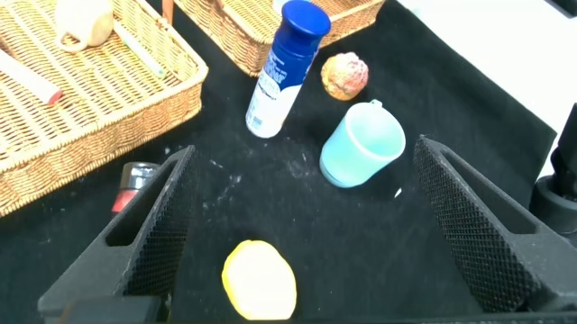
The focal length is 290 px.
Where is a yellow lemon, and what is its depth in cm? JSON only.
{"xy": [259, 283], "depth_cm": 25.4}
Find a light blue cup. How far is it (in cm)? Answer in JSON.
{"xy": [357, 165], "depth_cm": 34.7}
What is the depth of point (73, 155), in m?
0.274
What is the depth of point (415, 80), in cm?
58.6
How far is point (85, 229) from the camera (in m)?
0.278
